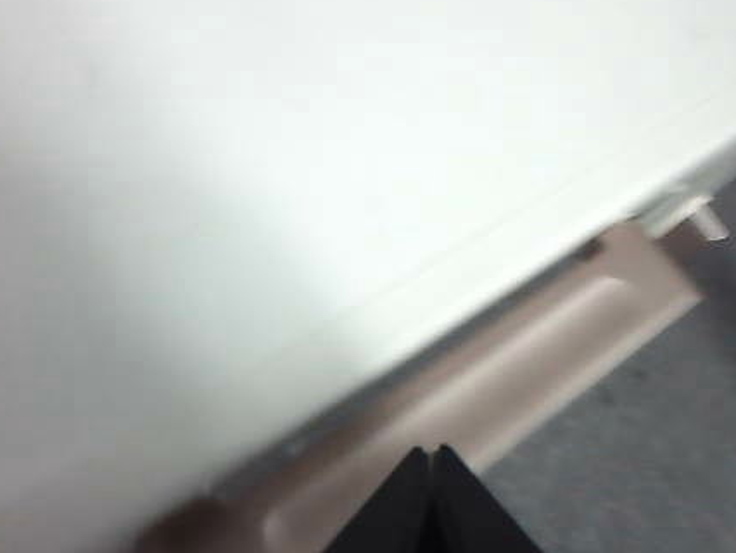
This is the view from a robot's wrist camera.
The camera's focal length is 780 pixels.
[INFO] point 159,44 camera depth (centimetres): 16.9
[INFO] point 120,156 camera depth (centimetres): 15.7
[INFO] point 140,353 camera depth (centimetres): 14.2
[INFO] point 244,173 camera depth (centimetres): 16.0
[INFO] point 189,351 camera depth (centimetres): 14.3
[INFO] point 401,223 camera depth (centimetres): 16.3
